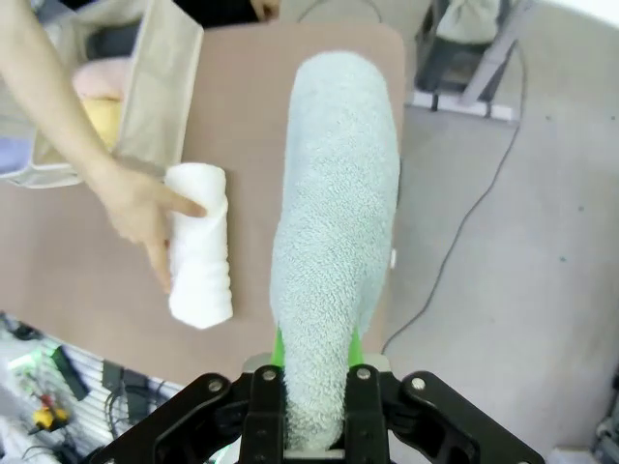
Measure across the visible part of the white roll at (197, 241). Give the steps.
True size ~ 21.6 cm
Edges: (195, 163), (201, 329)
Size in the image = sqrt((201 - 195)**2 + (329 - 163)**2) = 166 px
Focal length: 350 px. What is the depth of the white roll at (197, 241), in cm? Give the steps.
Depth = focal length * true size / size in the image = 350 * 21.6 / 166 = 45.5 cm
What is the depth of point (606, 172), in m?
1.14
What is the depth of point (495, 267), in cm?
125.3
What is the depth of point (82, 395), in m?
0.72
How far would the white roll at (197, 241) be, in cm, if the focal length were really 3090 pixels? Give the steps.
Depth = focal length * true size / size in the image = 3090 * 21.6 / 166 = 402.1 cm
